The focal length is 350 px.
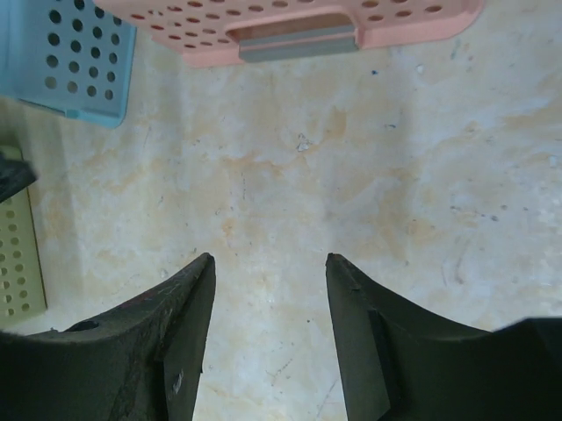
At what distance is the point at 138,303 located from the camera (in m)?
0.09

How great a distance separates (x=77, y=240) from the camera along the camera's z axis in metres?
0.35

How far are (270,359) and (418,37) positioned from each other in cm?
24.1

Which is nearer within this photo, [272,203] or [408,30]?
[408,30]

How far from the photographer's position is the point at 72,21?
24.9 centimetres

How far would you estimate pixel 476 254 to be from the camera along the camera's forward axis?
19.5 cm

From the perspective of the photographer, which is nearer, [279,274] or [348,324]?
[348,324]

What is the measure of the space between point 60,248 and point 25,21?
0.753 ft

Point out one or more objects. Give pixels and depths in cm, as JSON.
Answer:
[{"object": "pink perforated basket", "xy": [299, 26], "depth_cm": 20.2}]

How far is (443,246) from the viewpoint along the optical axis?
20.2 cm

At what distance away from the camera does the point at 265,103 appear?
24.3cm

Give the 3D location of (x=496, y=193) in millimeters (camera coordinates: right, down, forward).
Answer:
(118, -11, 187)

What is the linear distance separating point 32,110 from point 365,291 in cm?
41.6

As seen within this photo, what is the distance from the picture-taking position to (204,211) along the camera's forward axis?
0.909 ft

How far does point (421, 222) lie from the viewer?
0.21 m

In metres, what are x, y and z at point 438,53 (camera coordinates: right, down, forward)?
(0.089, -0.090, 0.192)

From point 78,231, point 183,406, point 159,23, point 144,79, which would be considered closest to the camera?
point 183,406

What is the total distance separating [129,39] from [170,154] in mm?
104
